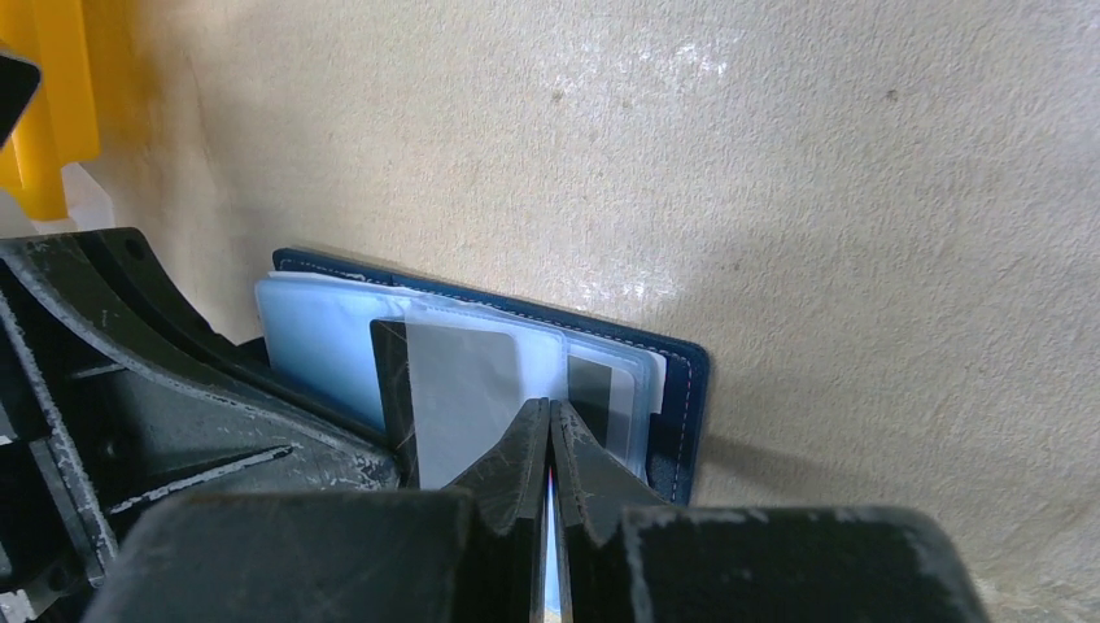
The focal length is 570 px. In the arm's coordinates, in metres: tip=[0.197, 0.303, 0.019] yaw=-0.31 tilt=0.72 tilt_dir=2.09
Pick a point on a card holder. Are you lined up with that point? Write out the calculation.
Card holder: pixel (677, 421)
Spot straight below the gripper: (577, 399)
Error right in the picture ≈ 0.030 m
Error up in the picture ≈ 0.003 m
Picture right, in the arm's axes = (cos(yaw), sin(yaw)) = (cos(-0.31), sin(-0.31)) = (0.952, -0.305)
Picture up, in the arm's axes = (-sin(yaw), cos(yaw)) = (0.305, 0.952)
Move = error right · picture right + error up · picture up = 0.030 · (0.952, -0.305) + 0.003 · (0.305, 0.952) = (0.029, -0.006) m
Goal = tip + move = (0.197, 0.303) + (0.029, -0.006) = (0.226, 0.297) m
Distance to move = √(0.029² + (-0.006)²) = 0.030 m
Lined up (within 0.02 m)? 0.030 ≥ 0.02, so no
